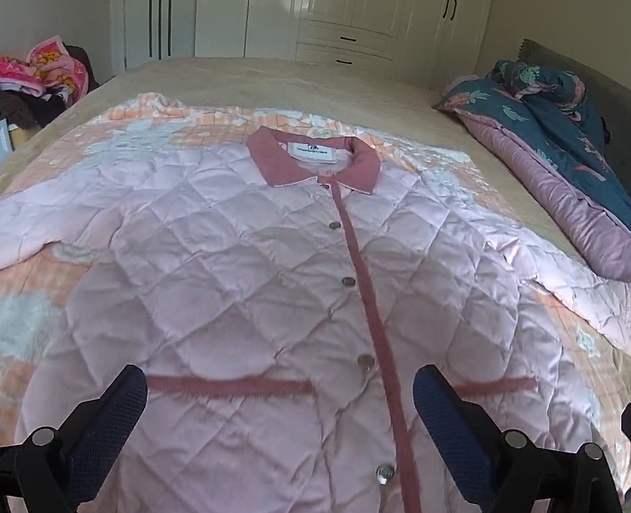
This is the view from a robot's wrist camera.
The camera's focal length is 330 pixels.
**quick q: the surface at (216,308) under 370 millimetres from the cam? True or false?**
True

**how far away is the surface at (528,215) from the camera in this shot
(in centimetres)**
67 centimetres

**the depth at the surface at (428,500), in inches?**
7 inches

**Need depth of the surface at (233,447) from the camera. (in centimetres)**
19 centimetres

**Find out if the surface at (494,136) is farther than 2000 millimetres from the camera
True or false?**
False

